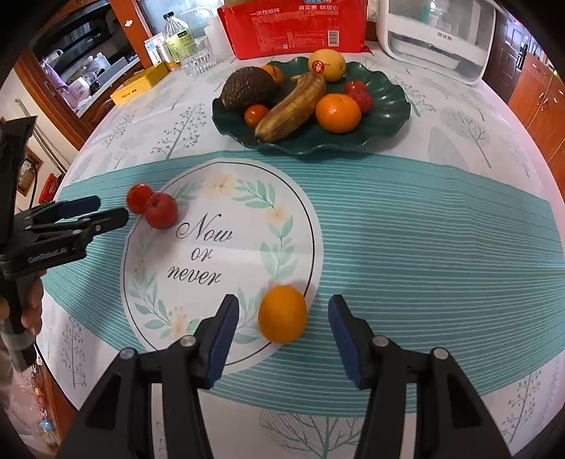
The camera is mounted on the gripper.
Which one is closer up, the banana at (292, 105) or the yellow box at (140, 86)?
The banana, it seems.
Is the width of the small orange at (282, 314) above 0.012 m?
Yes.
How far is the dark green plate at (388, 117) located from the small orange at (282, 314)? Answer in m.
About 0.221 m apart.
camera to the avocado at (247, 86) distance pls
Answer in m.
Looks like 0.187 m.
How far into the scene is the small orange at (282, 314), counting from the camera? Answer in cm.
The small orange at (282, 314) sits about 11.9 cm away.
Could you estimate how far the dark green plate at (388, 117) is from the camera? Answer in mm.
Close to 185 mm.
